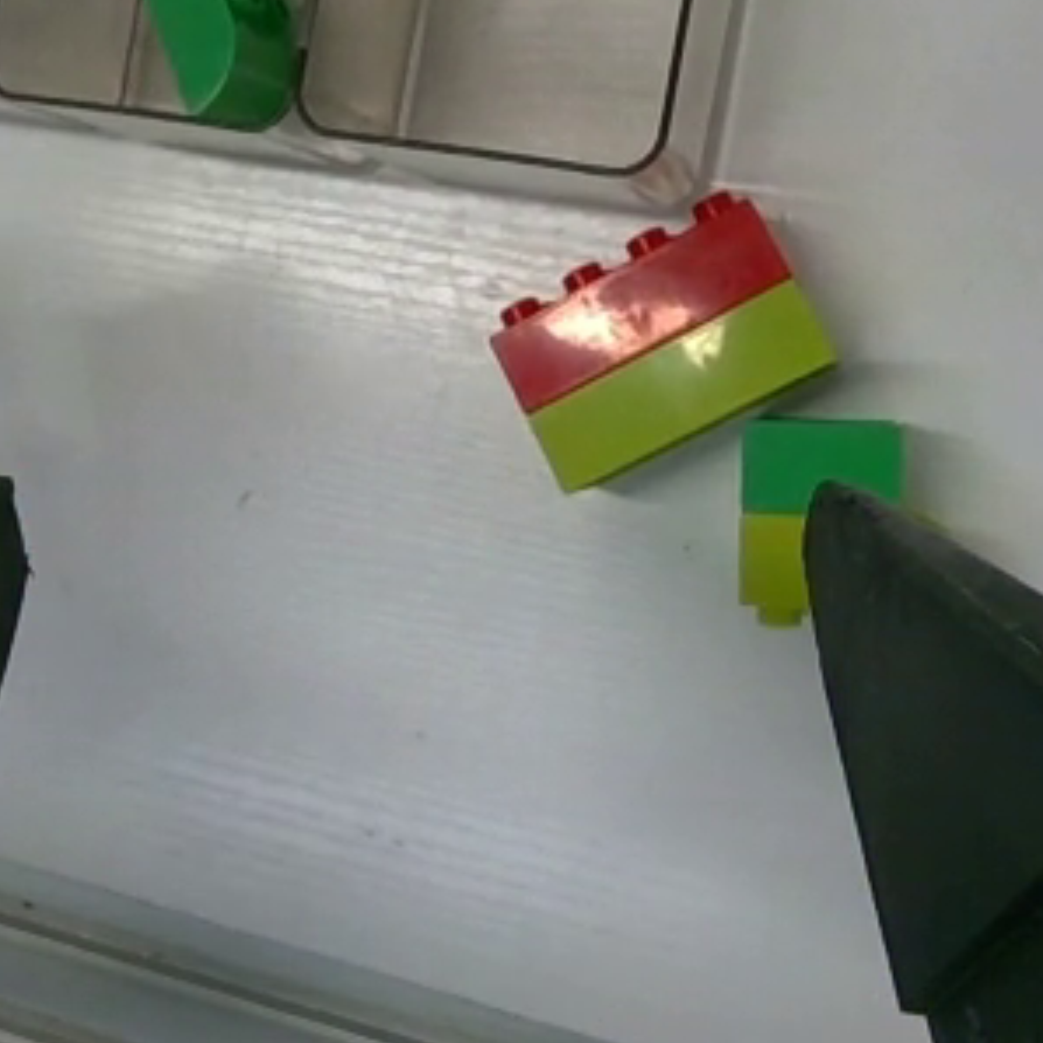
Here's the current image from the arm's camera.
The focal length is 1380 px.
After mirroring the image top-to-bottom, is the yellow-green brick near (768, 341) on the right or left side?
right
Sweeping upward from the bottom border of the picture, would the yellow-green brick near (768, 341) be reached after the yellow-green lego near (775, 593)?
yes
